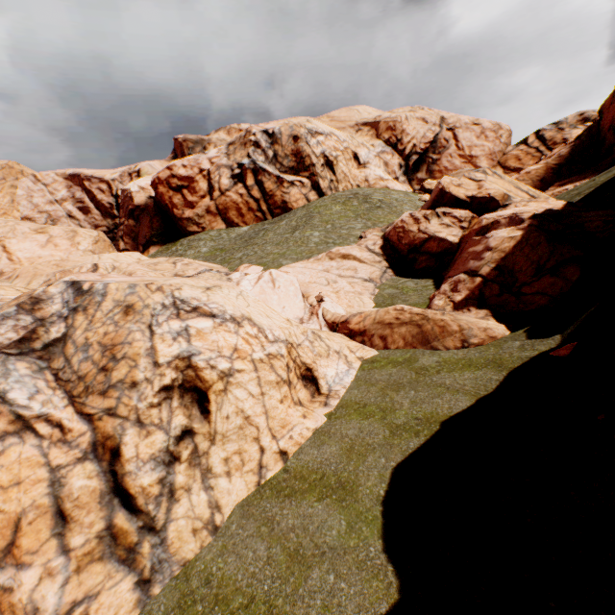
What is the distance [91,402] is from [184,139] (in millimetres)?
69647

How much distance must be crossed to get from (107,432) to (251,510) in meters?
4.20

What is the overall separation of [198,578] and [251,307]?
25.3 feet

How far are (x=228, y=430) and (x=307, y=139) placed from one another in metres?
49.0

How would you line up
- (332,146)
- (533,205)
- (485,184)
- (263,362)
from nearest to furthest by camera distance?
1. (263,362)
2. (533,205)
3. (485,184)
4. (332,146)

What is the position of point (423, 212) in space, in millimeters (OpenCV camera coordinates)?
(8743, -7147, 23219)

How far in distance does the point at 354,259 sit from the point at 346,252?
979 millimetres

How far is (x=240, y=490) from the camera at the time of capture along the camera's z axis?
875 centimetres

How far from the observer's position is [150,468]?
290 inches

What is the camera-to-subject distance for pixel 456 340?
12.4 m

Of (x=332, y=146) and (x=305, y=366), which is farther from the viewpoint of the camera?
(x=332, y=146)

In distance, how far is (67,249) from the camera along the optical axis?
1419 inches

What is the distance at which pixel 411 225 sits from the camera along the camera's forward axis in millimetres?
23219

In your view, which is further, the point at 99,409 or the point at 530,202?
the point at 530,202

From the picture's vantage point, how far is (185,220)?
155 feet

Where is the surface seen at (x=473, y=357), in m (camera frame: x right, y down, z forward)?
(6.12, 1.86, 11.36)

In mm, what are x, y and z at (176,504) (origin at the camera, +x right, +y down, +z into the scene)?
(-3309, 4958, 7758)

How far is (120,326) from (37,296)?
2.92 metres

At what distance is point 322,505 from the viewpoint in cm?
771

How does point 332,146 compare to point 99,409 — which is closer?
point 99,409

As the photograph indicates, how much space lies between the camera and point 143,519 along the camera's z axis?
7172 mm

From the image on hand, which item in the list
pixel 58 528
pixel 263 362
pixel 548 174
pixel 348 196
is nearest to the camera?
pixel 58 528

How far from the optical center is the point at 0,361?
7691 millimetres
